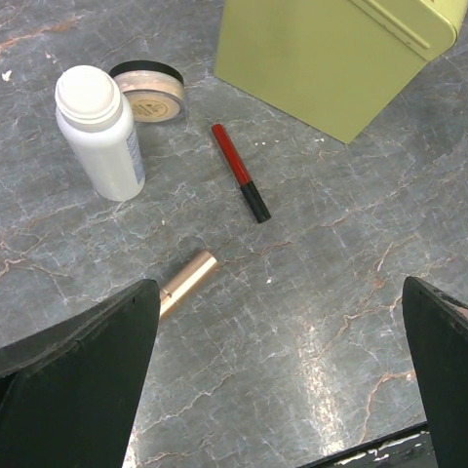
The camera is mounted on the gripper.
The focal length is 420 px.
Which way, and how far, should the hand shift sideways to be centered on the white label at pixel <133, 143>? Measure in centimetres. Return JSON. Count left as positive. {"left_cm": 9.8}
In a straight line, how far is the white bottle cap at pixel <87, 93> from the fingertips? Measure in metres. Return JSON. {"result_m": 0.160}
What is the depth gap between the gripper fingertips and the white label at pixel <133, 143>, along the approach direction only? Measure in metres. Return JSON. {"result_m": 0.145}
